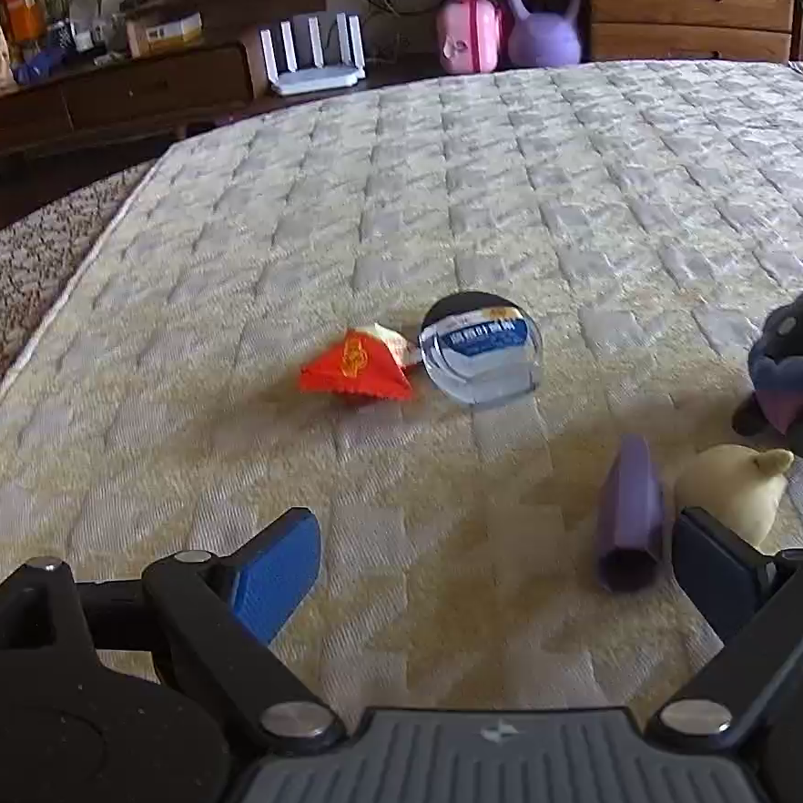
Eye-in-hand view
If the purple tube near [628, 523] must end up exactly halfway across the photo, which way does it travel, right or left?
Left.
To tow the purple tube toward the nearer side edge of the picture, do you pull it left?
No.
